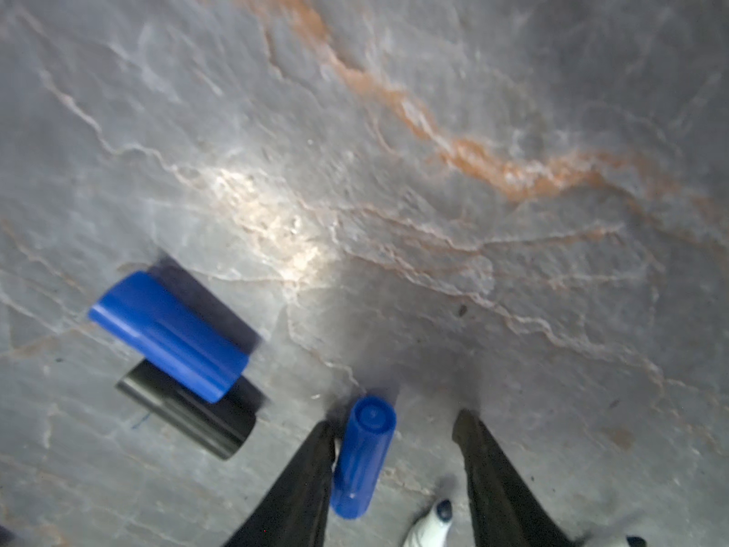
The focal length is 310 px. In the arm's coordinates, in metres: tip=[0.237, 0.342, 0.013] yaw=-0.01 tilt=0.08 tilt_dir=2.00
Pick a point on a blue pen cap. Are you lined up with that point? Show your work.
Blue pen cap: at (363, 466)
Going straight down, the gripper lands at: (395, 431)
Offset right in the picture ≈ -0.008 m
Offset up in the picture ≈ 0.002 m
Picture right, in the arm's axes = (cos(yaw), sin(yaw)) = (cos(-0.01), sin(-0.01)) = (1.000, -0.010)
Picture up, in the arm's axes = (-sin(yaw), cos(yaw)) = (0.010, 1.000)
Move = offset right * picture right + offset up * picture up = -0.008 * (1.000, -0.010) + 0.002 * (0.010, 1.000) = (-0.008, 0.002) m
Target = tip + move = (0.237, 0.342) + (-0.008, 0.002) = (0.229, 0.344) m
Length of the move = sqrt((-0.008)^2 + 0.002^2) = 0.008 m
Lined up (within 0.02 m)? 0.008 < 0.02, so yes
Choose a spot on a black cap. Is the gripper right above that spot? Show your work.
Black cap: at (187, 409)
Going straight down, the gripper lands at: (395, 431)
Offset right in the picture ≈ -0.053 m
Offset up in the picture ≈ 0.019 m
Picture right, in the arm's axes = (cos(yaw), sin(yaw)) = (cos(-0.01), sin(-0.01)) = (1.000, -0.010)
Picture up, in the arm's axes = (-sin(yaw), cos(yaw)) = (0.010, 1.000)
Move = offset right * picture right + offset up * picture up = -0.053 * (1.000, -0.010) + 0.019 * (0.010, 1.000) = (-0.053, 0.020) m
Target = tip + move = (0.237, 0.342) + (-0.053, 0.020) = (0.184, 0.362) m
Length of the move = sqrt((-0.053)^2 + 0.020^2) = 0.057 m
Lined up (within 0.02 m)? 0.057 >= 0.02, so no
